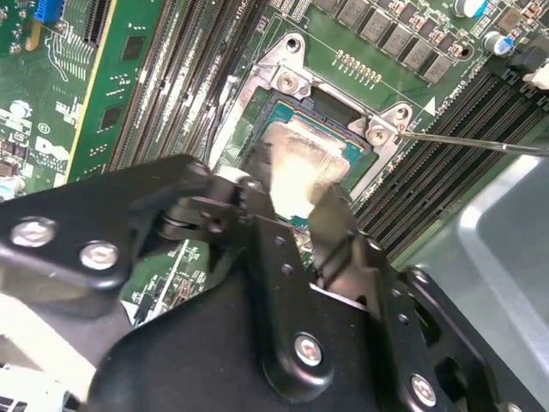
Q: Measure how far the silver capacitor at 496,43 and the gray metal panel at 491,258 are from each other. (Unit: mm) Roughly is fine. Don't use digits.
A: Ninety-two millimetres
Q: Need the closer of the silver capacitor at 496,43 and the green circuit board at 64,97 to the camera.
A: The silver capacitor
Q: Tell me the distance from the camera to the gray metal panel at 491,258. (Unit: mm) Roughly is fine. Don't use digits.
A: One hundred fifty-five millimetres
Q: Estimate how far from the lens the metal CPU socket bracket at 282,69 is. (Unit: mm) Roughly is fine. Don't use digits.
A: One hundred thirty-six millimetres
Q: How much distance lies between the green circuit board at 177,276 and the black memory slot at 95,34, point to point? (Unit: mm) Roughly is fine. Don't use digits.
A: One hundred thirty-eight millimetres
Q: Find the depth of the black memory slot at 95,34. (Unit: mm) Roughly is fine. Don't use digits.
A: One hundred twenty-six millimetres
